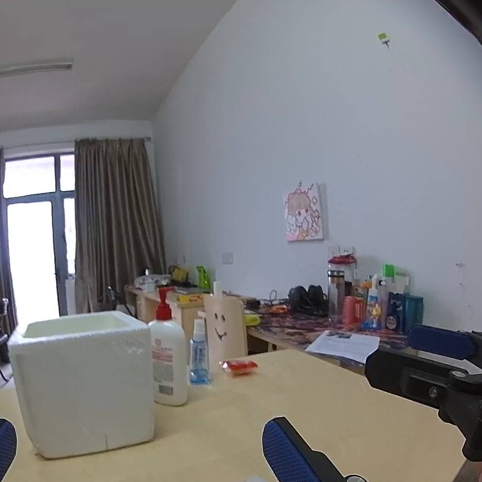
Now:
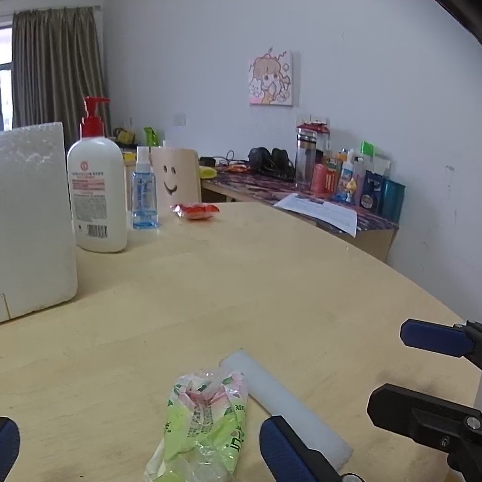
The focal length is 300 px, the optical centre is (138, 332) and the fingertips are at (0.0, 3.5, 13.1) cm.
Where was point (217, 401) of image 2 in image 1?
out of view
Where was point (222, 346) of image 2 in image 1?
[247, 472]
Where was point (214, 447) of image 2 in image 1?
out of view
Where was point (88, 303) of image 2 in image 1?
[161, 444]
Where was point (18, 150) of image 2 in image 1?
[123, 344]
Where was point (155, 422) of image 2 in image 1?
out of view
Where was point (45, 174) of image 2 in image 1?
[140, 362]
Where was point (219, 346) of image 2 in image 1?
[245, 472]
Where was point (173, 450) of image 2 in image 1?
out of view
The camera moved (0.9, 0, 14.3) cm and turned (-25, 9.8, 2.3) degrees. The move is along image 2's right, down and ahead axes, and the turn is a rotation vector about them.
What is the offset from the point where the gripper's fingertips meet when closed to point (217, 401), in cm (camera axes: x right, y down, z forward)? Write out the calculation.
In image 1: out of view, so can't triangulate
Depth by eye ≈ 14.1 cm
Right of the camera ≈ 3.9 cm
Down from the camera ≈ 3.4 cm
From the fingertips = (right, down, depth) − fingertips = (3.9, 3.4, 14.1) − (0.0, 3.5, 13.1) = (3.9, -0.1, 1.0) cm
Between the fingers? maybe
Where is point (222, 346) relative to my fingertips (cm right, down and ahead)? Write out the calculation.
In image 1: (247, 472)
Lens distortion: too large to triangulate
Depth by eye ≈ 22.0 cm
Right of the camera ≈ 6.3 cm
Down from the camera ≈ 1.1 cm
From the fingertips = (right, down, depth) − fingertips = (6.3, 1.1, 22.0) − (0.0, 3.5, 13.1) = (6.3, -2.4, 8.9) cm
Between the fingers? no
